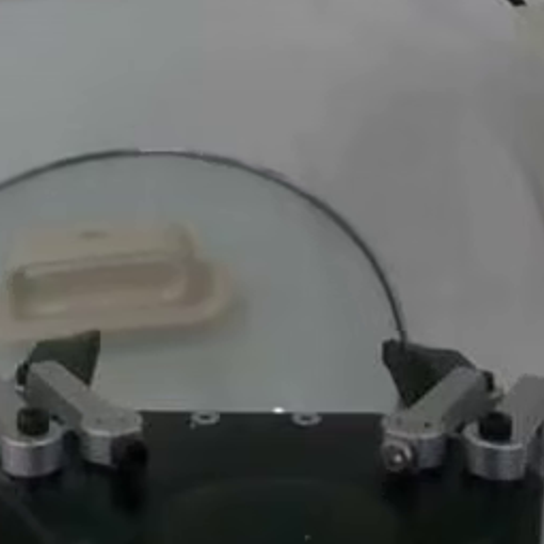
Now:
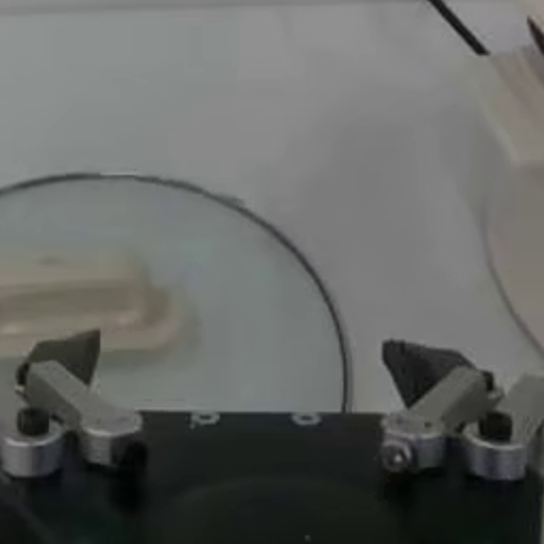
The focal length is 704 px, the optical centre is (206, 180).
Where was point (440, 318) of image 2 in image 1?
[498, 286]
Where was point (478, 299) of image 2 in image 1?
[537, 265]
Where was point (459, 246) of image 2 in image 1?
[513, 211]
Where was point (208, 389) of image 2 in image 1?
[258, 365]
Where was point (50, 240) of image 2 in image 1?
[86, 219]
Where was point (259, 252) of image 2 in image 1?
[303, 224]
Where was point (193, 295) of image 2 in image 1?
[237, 270]
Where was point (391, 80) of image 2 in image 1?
[429, 45]
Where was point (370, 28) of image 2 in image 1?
out of view
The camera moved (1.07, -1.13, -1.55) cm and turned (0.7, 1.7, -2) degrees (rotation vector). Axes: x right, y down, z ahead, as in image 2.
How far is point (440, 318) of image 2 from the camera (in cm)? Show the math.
Match in image 1: (498, 286)
Lens distortion: small
Corrected for the turn = (498, 286) rotated by (-0.7, -1.7, 2) degrees = (470, 303)
Shift in x = 470 - 440 = 30 px
Pixels from centre = 470 - 206 = 264 px
Depth = (focal length · move right - pixels from centre · move ahead) / shift = (704 · 1.07 - 264 · (-1.55)) / 30 = (753.28 - (-409.2)) / 30 = 1162.48 / 30 = 38.7 cm
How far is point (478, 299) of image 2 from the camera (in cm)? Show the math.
Match in image 1: (537, 265)
Lens distortion: small
Corrected for the turn = (537, 265) rotated by (-0.7, -1.7, 2) degrees = (509, 284)
Shift in x = 509 - 478 = 31 px
Pixels from centre = 509 - 206 = 303 px
Depth = (focal length · move right - pixels from centre · move ahead) / shift = (704 · 1.07 - 303 · (-1.55)) / 31 = (753.28 - (-469.65)) / 31 = 1222.93 / 31 = 39.4 cm
